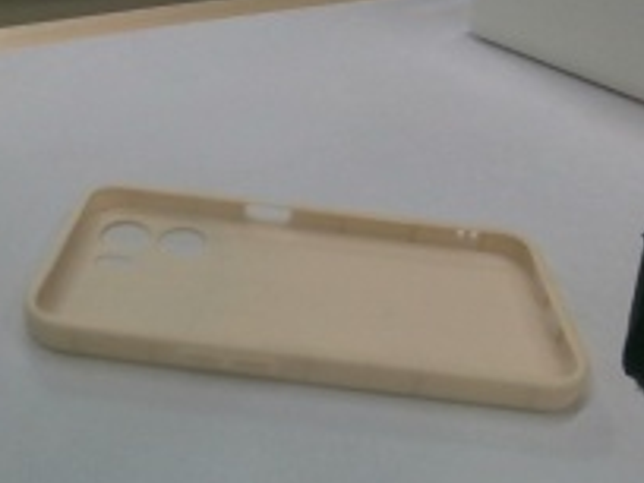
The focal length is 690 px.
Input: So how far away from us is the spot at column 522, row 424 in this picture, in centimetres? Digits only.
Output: 20.6
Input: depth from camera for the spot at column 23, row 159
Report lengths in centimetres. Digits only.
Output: 28.4
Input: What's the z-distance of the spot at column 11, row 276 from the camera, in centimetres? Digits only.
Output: 22.4
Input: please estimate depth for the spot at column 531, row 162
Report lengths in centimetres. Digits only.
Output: 34.3
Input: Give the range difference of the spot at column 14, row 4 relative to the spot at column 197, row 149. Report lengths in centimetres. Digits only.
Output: 108.8
